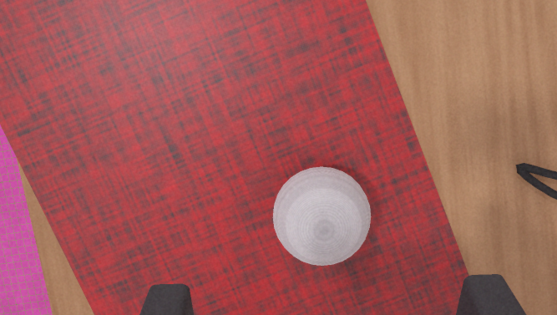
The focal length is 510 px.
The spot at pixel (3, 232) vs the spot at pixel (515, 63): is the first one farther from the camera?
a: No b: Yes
b
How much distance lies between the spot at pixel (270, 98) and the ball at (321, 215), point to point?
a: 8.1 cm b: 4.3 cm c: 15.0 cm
a
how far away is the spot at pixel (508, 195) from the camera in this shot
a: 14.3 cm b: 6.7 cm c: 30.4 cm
c
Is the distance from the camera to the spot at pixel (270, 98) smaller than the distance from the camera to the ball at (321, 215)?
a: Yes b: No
b
